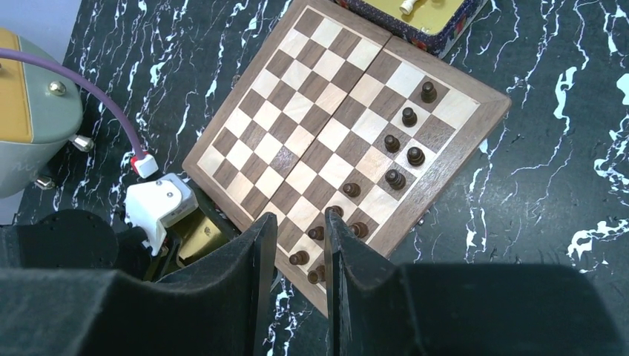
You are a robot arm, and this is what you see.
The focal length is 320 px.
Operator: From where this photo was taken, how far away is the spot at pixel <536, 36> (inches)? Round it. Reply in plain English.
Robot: The depth of the spot at pixel <536, 36> is 13 in.
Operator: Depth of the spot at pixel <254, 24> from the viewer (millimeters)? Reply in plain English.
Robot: Seen from the camera, the spot at pixel <254, 24> lies at a depth of 459 mm.
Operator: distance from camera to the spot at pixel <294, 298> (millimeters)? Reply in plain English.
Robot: In this image, the depth of the spot at pixel <294, 298> is roughly 384 mm.
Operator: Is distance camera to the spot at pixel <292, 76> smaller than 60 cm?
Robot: Yes.
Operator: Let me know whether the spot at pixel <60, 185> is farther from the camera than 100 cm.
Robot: No.
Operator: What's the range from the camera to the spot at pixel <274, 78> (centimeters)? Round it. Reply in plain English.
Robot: The range from the camera to the spot at pixel <274, 78> is 41 cm.
